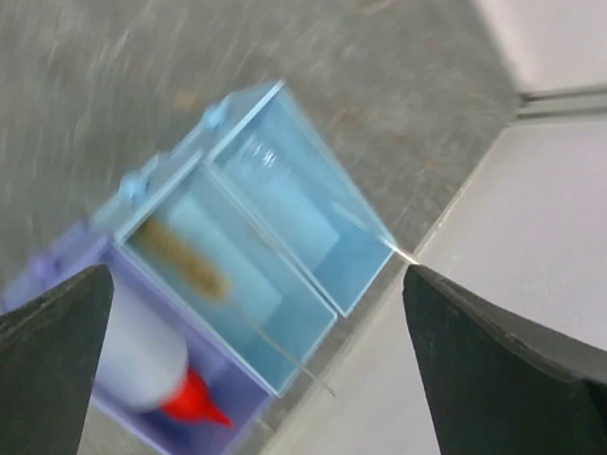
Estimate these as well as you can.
[request] Estimate how far from the lens the thin brown stick at 190,262 is. Roughly is fine.
[reply] Approximately 360 mm
[request] Pixel 394,350 — depth? Roughly is fine.
[reply] Approximately 522 mm
[request] Camera distance of the white red-nozzled squeeze bottle at 154,364? Roughly is fine.
[reply] Approximately 329 mm
[request] How far away does pixel 524,441 sit from the point where this was shot? Roughly is fine.
[reply] Approximately 87 mm
